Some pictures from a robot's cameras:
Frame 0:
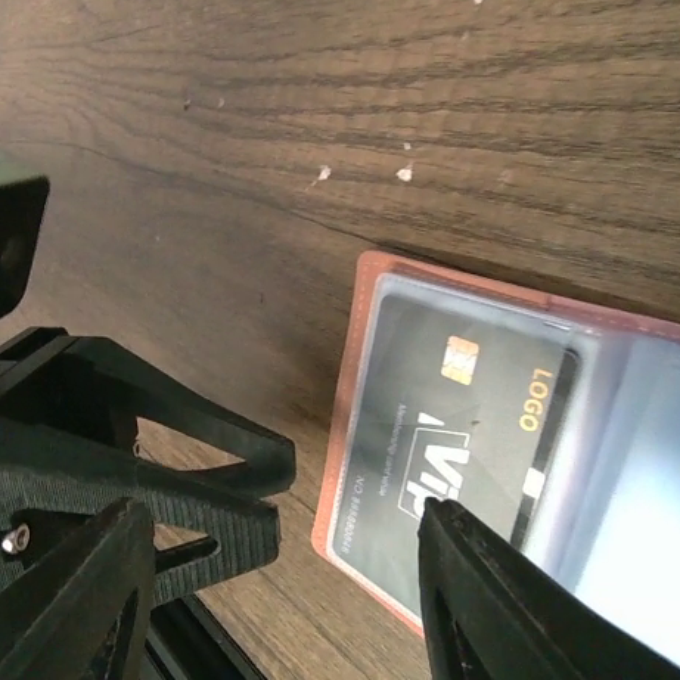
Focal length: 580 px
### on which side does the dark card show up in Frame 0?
Right

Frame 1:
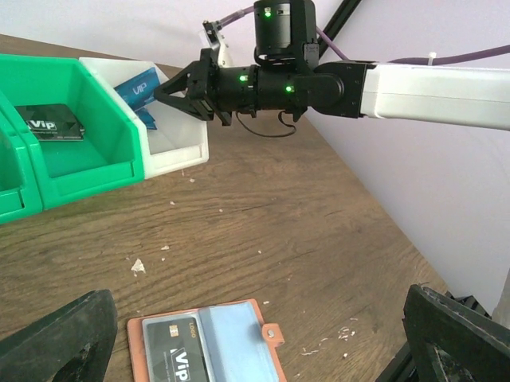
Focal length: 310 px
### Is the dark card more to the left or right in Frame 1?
Left

